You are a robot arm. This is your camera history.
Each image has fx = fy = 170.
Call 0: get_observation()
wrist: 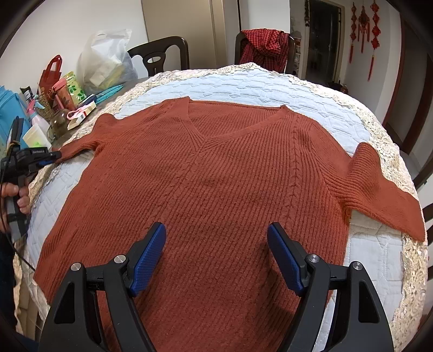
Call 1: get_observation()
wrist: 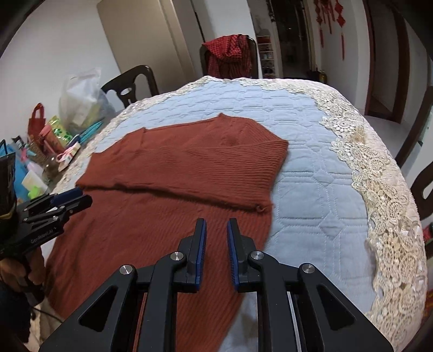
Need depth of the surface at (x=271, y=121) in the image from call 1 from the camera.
258 mm
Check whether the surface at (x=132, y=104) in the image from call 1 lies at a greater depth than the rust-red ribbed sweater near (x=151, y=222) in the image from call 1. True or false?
true
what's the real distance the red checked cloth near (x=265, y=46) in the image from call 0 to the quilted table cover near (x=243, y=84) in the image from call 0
586 mm
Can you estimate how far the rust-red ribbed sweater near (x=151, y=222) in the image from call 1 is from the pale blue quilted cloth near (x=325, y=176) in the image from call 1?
202 mm
